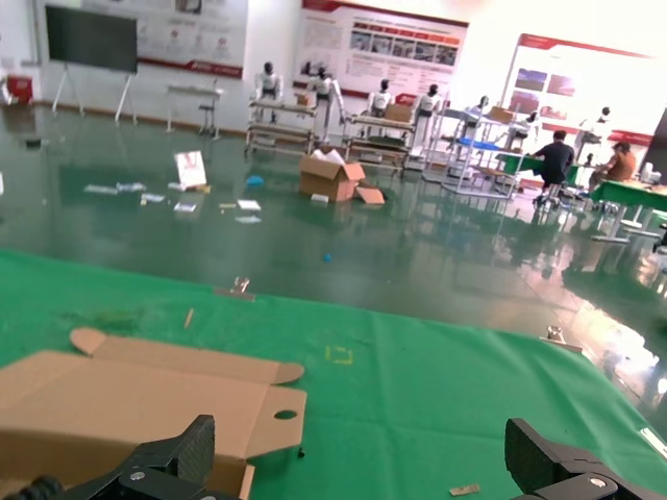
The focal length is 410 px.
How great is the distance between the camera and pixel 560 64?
15.234ft

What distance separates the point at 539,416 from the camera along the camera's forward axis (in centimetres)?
53.8

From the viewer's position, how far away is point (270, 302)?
0.715m

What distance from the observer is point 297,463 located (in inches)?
16.31

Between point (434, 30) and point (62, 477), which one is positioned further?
point (434, 30)

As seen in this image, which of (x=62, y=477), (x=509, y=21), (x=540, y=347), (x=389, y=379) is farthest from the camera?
(x=509, y=21)

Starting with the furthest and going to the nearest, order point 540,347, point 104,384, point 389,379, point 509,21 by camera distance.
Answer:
point 509,21 → point 540,347 → point 389,379 → point 104,384

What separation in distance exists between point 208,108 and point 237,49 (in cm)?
79.6

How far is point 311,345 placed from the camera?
2.014 feet

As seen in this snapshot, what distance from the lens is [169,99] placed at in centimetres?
508.3

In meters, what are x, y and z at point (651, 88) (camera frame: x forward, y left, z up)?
(4.692, -3.674, 1.914)

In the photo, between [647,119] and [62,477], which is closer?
[62,477]

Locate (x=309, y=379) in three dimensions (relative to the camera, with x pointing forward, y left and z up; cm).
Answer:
(53.8, 3.5, -16.8)

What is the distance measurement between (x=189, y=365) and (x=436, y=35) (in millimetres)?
5243

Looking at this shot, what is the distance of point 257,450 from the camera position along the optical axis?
362 millimetres

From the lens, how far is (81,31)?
4.391m

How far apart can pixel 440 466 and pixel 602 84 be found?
222.79 inches

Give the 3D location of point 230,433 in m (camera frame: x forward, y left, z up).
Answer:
(0.388, 0.100, -0.173)

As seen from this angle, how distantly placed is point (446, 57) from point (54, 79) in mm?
4709

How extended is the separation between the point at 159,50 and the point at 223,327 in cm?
523.0

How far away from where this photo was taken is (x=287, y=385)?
0.521 m

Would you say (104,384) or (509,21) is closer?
(104,384)

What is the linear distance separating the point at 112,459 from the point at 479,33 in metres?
5.521
